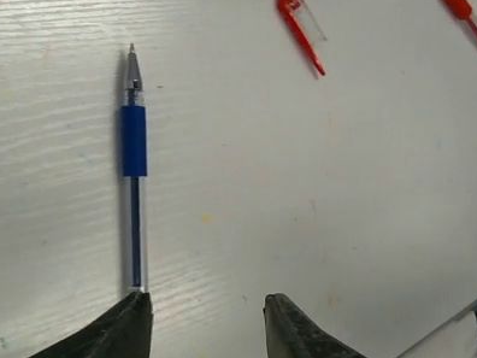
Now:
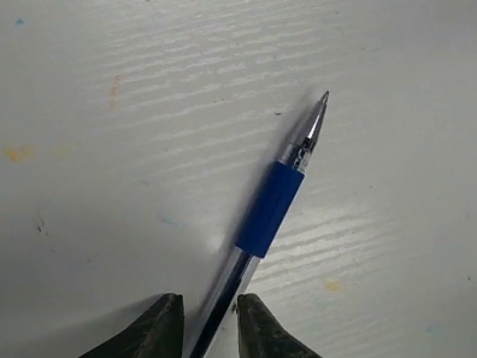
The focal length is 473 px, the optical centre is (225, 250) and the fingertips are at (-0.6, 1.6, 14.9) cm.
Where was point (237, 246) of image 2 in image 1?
[126, 175]
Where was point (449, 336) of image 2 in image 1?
[289, 264]
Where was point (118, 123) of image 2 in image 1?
[48, 79]
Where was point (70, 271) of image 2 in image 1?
[10, 191]
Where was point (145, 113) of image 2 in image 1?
[67, 74]
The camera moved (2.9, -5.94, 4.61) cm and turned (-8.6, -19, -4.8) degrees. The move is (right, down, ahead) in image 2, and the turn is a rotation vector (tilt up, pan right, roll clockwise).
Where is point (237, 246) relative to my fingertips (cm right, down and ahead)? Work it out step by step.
Match in image 1: (126, 175)
Lens distortion: small
Corrected for the turn = (126, 175) rotated by (8.6, 19, 4.8) degrees = (294, 99)
Shift in y = 99 - 246 = -147 px
Pixels from centre = 99 - 250 = -151 px
Depth = (focal length * move down - pixels from centre * move ahead) / shift = (473 * (-5.94) - (-151) * 4.61) / (-147) = (-2809.62 - (-696.11)) / (-147) = -2113.51 / (-147) = 14.4 cm
Right of the camera = (x - centre x) * depth / focal length = (237 - 225) * 14.4 / 473 = 0.4 cm
Down from the camera = (y - centre y) * depth / focal length = (246 - 250) * 14.4 / 473 = -0.1 cm
From the fingertips = (right, down, depth) - fingertips = (0.4, -0.1, 14.4) - (-0.6, 1.6, 14.9) = (1.0, -1.7, -0.5) cm
Between the fingers? maybe
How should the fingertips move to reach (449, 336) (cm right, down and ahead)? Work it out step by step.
Match in image 1: (289, 264)
Lens distortion: small
Corrected for the turn = (289, 264) rotated by (8.6, 19, 4.8) degrees = (466, 203)
Shift in y = 203 - 336 = -133 px
Pixels from centre = 203 - 250 = -47 px
Depth = (focal length * move down - pixels from centre * move ahead) / shift = (473 * (-5.94) - (-47) * 4.61) / (-133) = (-2809.62 - (-216.67)) / (-133) = -2592.95 / (-133) = 19.5 cm
Right of the camera ~ 9.4 cm
Down from the camera ~ 3.6 cm
From the fingertips = (right, down, depth) - fingertips = (9.4, 3.6, 19.5) - (-0.6, 1.6, 14.9) = (10.0, 2.0, 4.6) cm
Between the fingers? no
